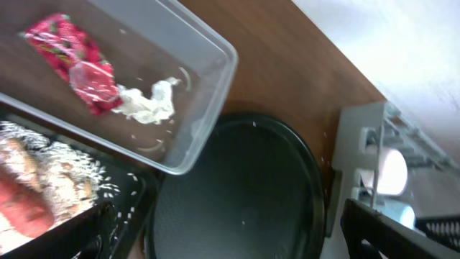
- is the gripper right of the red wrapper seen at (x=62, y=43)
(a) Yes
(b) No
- a
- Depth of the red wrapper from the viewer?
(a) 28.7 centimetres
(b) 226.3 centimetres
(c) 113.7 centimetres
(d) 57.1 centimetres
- a
